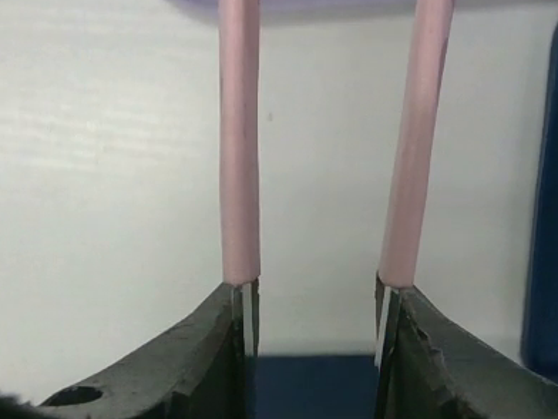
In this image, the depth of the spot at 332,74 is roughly 10 in.
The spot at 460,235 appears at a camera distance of 11 in.
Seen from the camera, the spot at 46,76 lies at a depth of 10 in.
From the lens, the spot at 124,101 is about 10 in away.
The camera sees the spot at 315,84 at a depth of 10 in.
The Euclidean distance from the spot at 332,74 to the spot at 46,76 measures 4 in.
